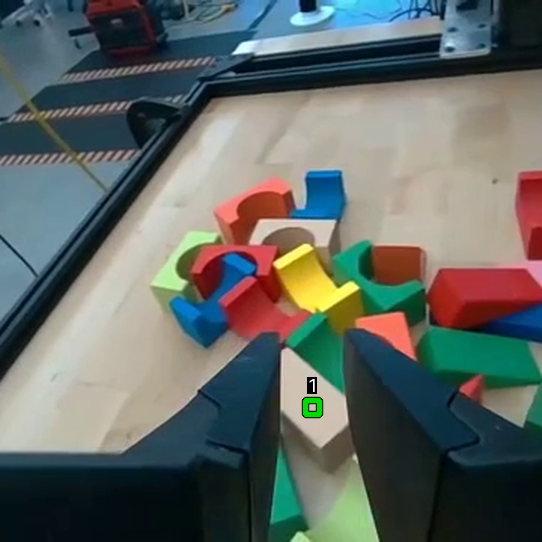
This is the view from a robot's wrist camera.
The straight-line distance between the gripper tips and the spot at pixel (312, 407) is fifteen centimetres.
